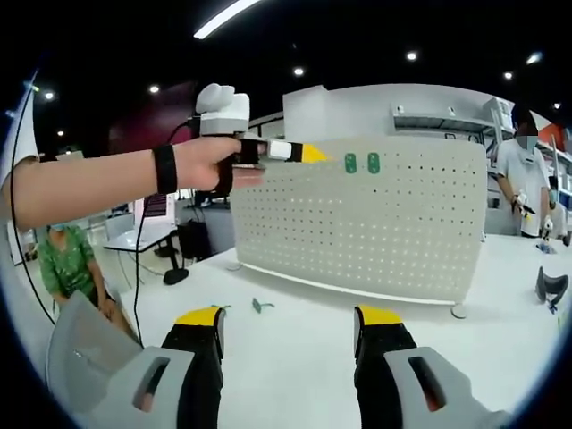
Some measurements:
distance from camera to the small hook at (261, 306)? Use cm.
approximately 41 centimeters
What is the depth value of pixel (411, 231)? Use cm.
approximately 34 centimeters
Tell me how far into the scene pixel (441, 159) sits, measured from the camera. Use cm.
approximately 27 centimeters
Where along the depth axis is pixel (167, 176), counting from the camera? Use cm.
approximately 17 centimeters
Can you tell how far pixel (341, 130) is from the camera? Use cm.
approximately 256 centimeters
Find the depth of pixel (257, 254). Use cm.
approximately 59 centimeters
